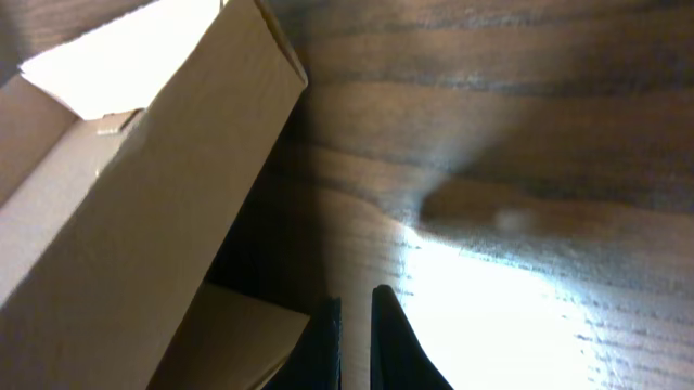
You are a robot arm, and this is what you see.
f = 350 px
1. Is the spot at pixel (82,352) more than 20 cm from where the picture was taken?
No.
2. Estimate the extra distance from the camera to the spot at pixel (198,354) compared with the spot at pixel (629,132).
5.6 cm.
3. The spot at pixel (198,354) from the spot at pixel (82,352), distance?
7.0 cm.
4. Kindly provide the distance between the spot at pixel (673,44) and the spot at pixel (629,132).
1.9 cm.
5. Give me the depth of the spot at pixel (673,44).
7.3 cm.
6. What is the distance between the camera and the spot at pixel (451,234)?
11.0 cm.
